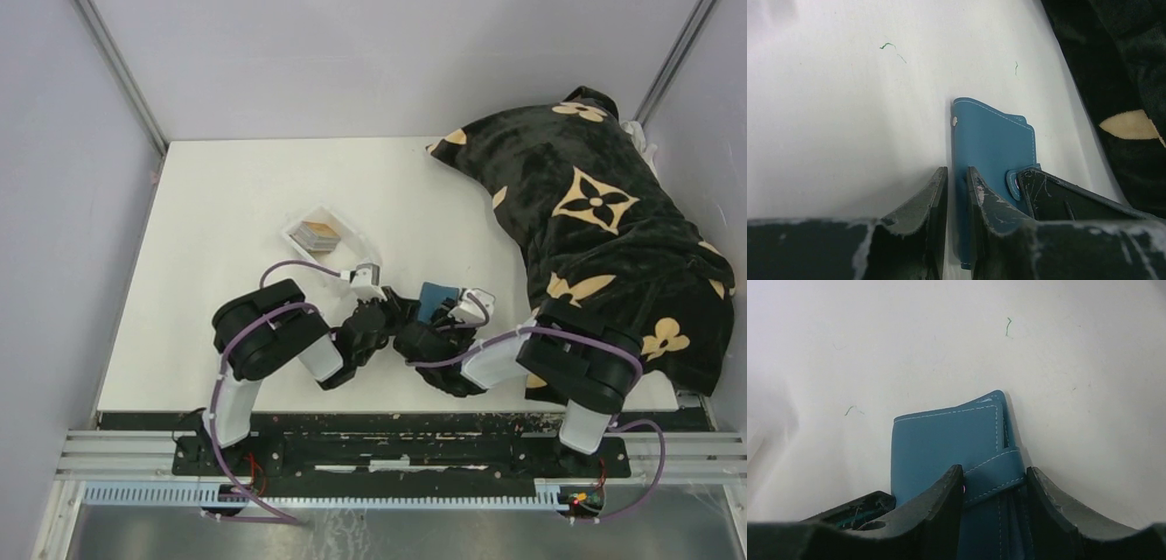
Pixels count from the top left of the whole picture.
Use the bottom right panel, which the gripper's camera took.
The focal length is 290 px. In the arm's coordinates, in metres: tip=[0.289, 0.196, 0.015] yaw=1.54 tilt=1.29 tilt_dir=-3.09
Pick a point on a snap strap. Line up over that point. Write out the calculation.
Snap strap: pixel (997, 468)
Spot straight below the gripper: (994, 471)
Gap right in the image ≈ 0.003 m
Gap up in the image ≈ 0.001 m
Image right, in the arm's axes = (cos(yaw), sin(yaw)) = (cos(1.54), sin(1.54)) = (0.031, 1.000)
Image up, in the arm's axes = (-sin(yaw), cos(yaw)) = (-1.000, 0.031)
Move = gap right · image right + gap up · image up = 0.003 · (0.031, 1.000) + 0.001 · (-1.000, 0.031) = (-0.001, 0.003) m
New position = tip + move = (0.289, 0.196) + (-0.001, 0.003) = (0.288, 0.199) m
Length of the move = √((-0.001)² + 0.003²) = 0.003 m
Lined up to begin with (within 0.02 m)? 0.003 < 0.02, so yes
